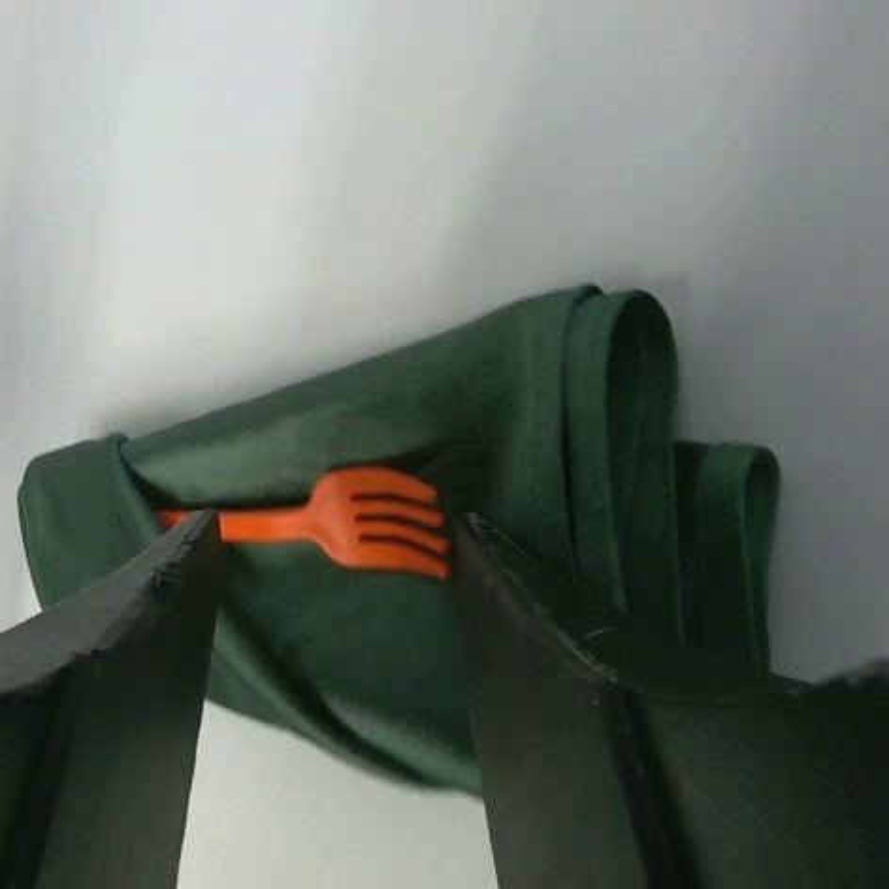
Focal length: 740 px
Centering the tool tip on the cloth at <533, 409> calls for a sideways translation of 3.3 cm right.
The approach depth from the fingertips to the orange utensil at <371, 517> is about 0.5 cm.
